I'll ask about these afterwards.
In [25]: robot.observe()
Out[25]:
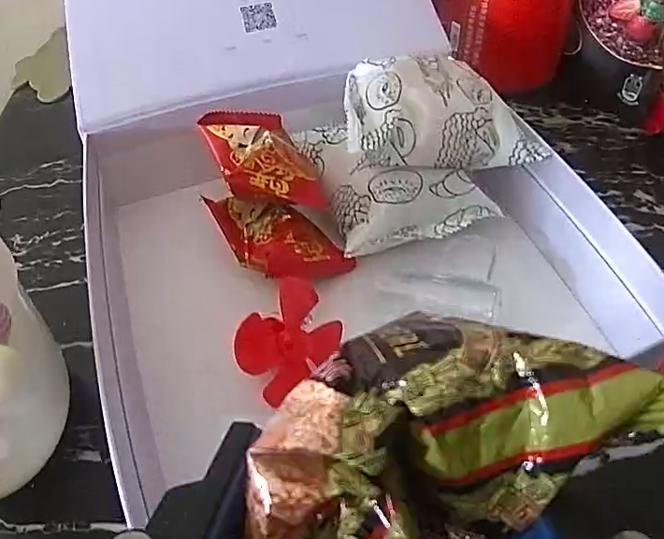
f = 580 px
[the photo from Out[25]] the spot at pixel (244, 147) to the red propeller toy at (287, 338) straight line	10.7 cm
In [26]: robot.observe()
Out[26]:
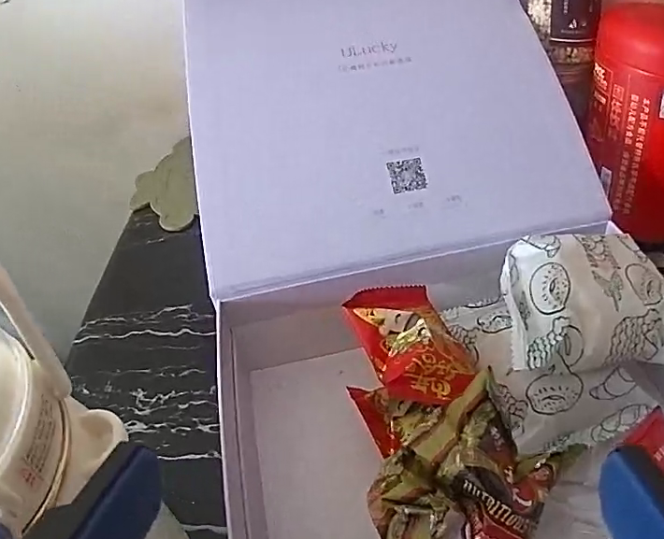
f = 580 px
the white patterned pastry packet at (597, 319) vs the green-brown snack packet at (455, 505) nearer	the green-brown snack packet
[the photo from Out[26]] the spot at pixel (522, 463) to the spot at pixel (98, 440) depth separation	5.1 cm
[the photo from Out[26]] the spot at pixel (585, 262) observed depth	24.3 cm
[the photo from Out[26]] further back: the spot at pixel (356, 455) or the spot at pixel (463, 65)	the spot at pixel (463, 65)
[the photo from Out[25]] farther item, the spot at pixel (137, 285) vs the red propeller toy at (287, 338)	the spot at pixel (137, 285)
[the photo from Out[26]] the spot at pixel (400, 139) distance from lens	31.2 cm
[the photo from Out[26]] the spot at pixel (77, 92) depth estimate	54.5 cm
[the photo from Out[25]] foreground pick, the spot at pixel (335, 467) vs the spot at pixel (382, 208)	the spot at pixel (335, 467)
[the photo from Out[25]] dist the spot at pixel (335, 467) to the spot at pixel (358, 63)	28.3 cm
